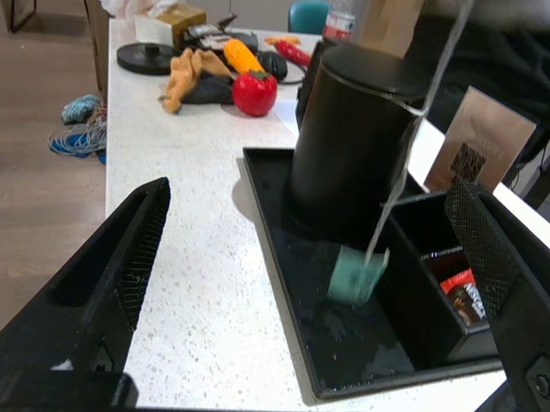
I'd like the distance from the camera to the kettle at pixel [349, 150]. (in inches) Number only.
15.3
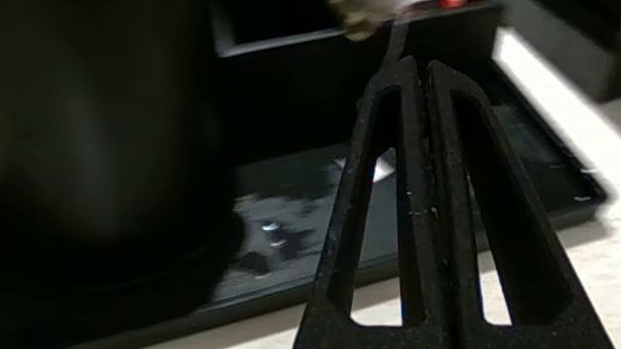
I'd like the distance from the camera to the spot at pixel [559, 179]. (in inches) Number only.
16.1
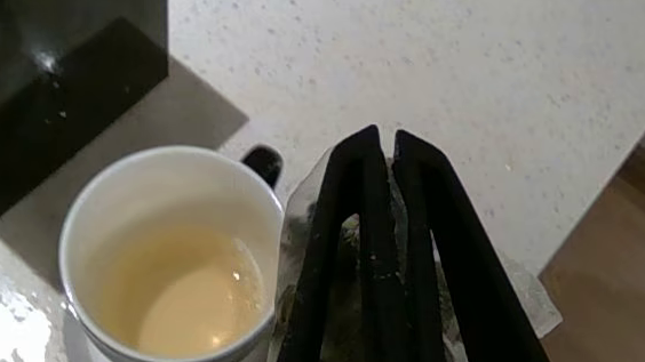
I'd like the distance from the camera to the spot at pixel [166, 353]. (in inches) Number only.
13.6
